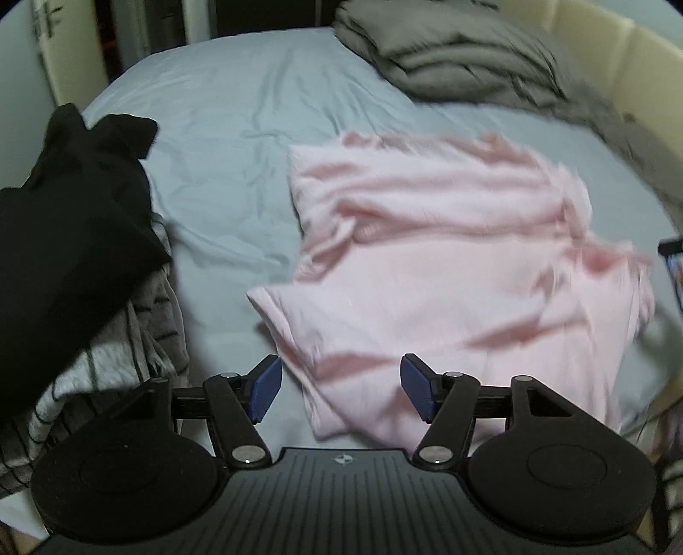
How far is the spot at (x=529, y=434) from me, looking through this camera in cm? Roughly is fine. 6 centimetres
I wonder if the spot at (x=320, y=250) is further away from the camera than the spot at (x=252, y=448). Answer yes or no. Yes
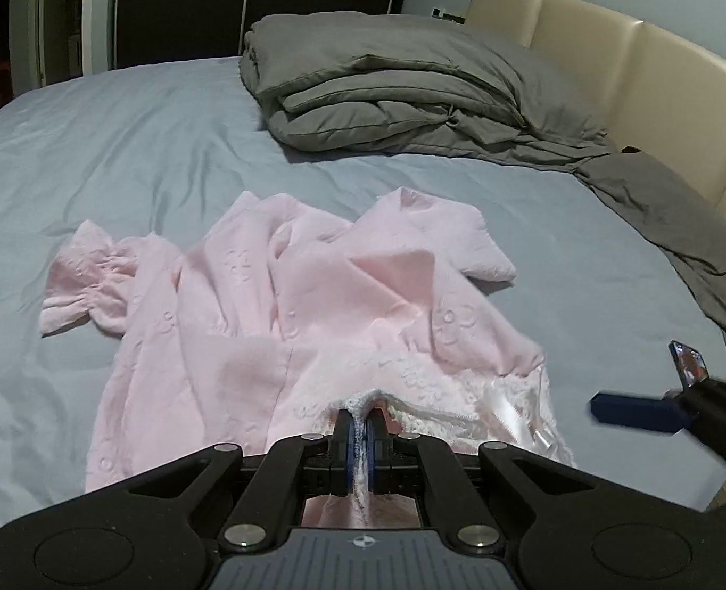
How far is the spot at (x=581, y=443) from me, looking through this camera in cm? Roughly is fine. 29 centimetres
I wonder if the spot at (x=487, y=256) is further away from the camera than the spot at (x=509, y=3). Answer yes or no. No
